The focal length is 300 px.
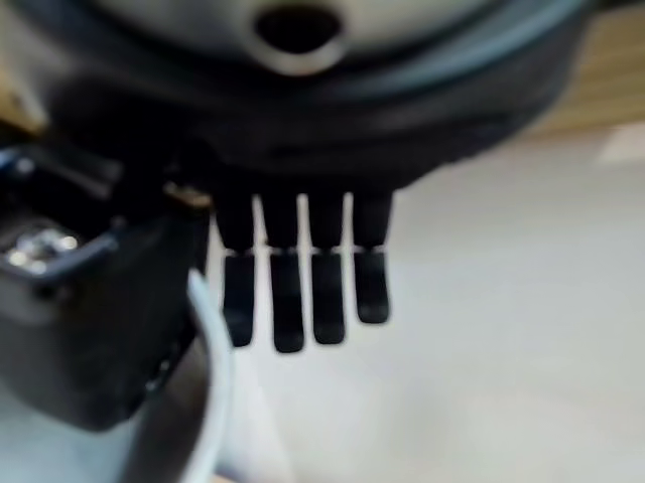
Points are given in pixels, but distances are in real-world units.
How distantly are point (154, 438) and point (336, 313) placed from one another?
0.072m

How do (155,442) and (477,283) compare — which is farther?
(477,283)

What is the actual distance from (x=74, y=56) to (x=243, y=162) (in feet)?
0.096

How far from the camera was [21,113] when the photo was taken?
20.1 centimetres

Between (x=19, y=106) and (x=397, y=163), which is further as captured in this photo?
(x=19, y=106)

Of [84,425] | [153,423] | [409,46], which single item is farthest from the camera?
[153,423]

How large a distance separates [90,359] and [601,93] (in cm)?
26.0

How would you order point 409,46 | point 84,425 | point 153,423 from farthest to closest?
point 153,423 → point 84,425 → point 409,46

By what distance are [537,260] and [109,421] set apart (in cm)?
24.0

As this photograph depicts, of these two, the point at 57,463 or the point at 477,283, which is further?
the point at 477,283

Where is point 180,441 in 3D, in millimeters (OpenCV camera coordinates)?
(-46, 63, 98)

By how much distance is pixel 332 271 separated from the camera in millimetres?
113

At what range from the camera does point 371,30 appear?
43mm

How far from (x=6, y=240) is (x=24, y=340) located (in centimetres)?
2.1

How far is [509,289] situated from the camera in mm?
207

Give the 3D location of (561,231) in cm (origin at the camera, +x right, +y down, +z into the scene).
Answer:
(16.0, -1.2, 20.0)

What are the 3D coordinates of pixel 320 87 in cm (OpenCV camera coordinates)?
(0.0, -2.5, 4.7)

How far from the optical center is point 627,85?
0.155 metres

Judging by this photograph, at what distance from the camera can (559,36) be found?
4.2 centimetres

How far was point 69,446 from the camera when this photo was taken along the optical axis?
92mm

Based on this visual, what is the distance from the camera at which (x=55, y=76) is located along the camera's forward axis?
0.045 meters

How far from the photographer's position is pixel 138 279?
0.066m

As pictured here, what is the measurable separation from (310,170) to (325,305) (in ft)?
0.198
